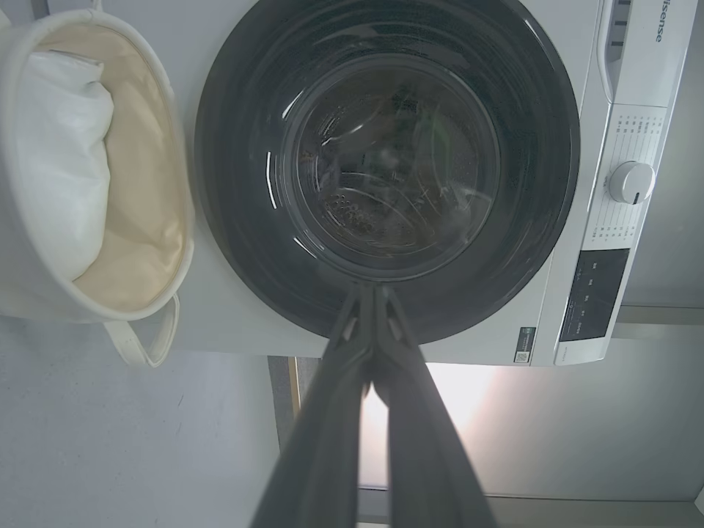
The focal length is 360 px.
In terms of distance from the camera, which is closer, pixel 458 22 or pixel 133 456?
pixel 458 22

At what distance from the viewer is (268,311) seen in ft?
1.93

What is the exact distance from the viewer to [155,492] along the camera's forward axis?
2.705ft

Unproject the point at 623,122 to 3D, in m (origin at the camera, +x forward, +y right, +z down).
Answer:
(0.389, 0.317, -0.166)

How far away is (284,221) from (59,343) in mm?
401

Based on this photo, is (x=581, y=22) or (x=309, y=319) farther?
(x=309, y=319)

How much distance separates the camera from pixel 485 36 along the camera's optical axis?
370 mm

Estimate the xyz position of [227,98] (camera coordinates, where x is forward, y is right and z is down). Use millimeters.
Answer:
(430, -147, -195)

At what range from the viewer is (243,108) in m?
0.44

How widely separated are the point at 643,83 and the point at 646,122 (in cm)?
4.5

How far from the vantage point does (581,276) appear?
0.47 m

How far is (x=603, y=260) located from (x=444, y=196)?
0.23 m

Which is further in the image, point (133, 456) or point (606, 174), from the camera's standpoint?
point (133, 456)

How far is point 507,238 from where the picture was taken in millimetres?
449

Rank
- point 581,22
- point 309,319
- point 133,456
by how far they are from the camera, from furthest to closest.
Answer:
point 133,456, point 309,319, point 581,22

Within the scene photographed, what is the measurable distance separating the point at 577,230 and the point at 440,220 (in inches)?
7.02

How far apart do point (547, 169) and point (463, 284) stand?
181 mm

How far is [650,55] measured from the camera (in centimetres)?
35.9

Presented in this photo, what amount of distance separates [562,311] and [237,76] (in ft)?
1.72

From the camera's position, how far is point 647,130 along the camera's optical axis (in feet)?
1.28

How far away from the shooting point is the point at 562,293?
485mm

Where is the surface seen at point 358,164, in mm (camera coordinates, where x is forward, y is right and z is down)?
(499, 9, -138)

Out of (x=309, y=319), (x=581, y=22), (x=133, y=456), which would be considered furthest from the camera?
(x=133, y=456)
